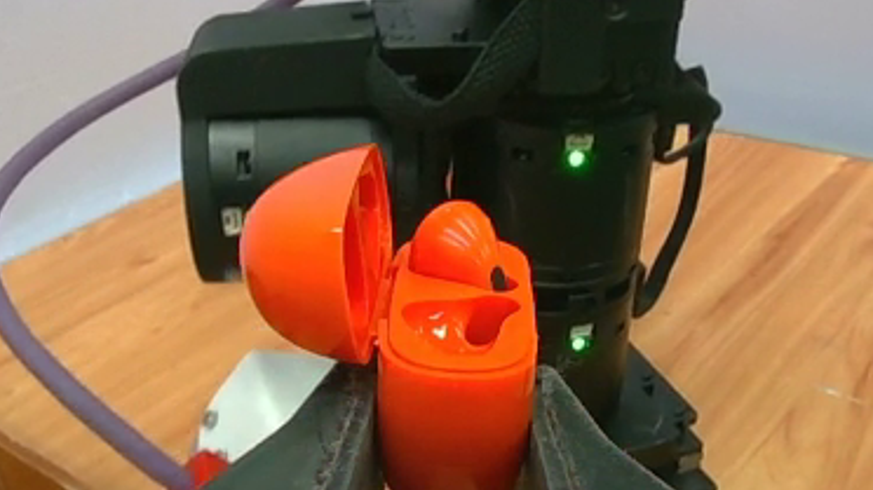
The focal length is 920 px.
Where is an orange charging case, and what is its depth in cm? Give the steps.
Location: (440, 308)
Endpoints: (305, 167), (523, 461)
Size in pixels = √((523 − 305)² + (461 − 167)²) = 366 px
Actual size ≈ 4.8 cm
Distance from the camera = focal length × actual size ÷ size in pixels = 920 × 4.8 ÷ 366 = 12.1 cm
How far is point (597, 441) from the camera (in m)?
0.106
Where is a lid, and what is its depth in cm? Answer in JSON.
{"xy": [315, 242], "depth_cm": 11.2}
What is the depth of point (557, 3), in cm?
19.8
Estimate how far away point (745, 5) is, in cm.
80.1
